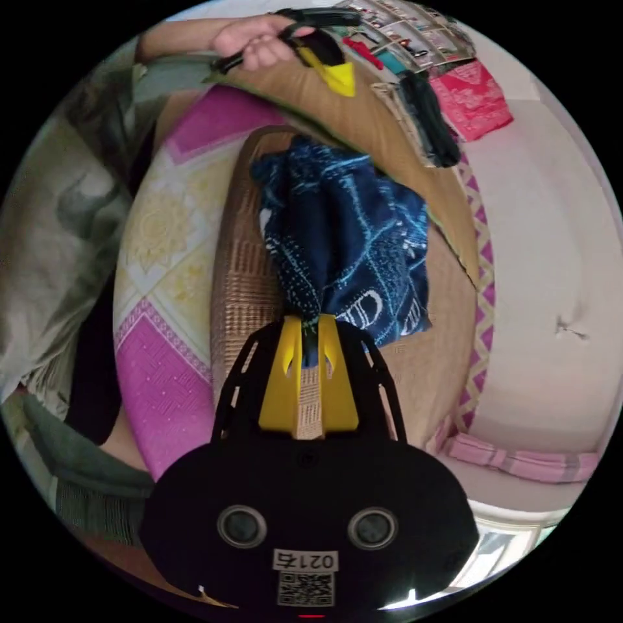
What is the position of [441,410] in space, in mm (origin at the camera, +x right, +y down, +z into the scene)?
(636, 446, 718)

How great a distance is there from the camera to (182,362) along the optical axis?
6.15 inches

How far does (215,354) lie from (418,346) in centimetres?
46.9

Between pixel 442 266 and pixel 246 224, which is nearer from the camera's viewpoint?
pixel 246 224

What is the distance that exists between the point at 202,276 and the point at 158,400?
13.8 cm

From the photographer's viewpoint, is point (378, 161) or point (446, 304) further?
point (446, 304)

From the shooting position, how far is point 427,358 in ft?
1.616

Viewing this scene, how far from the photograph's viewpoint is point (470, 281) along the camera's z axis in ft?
3.003

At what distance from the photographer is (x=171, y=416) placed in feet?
0.476

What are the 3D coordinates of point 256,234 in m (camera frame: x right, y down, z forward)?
(-0.062, -0.092, 0.180)

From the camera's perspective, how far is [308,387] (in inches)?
9.16

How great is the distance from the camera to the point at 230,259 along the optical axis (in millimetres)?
169

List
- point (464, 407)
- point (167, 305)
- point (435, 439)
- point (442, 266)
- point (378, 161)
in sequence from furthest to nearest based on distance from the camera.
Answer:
point (464, 407), point (435, 439), point (442, 266), point (378, 161), point (167, 305)

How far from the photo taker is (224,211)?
0.168 m

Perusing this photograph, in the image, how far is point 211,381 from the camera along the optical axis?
0.175m

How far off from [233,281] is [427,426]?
0.858 meters

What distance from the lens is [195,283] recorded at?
0.161m

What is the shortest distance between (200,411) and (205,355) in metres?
0.064

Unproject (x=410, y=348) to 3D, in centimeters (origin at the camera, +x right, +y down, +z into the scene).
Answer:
(23.8, 6.8, 41.2)

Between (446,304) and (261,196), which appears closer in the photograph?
(261,196)

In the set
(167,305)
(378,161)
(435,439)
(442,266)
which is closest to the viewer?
(167,305)

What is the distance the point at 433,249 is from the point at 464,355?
88.5 cm

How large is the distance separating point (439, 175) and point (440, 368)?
88.2 centimetres
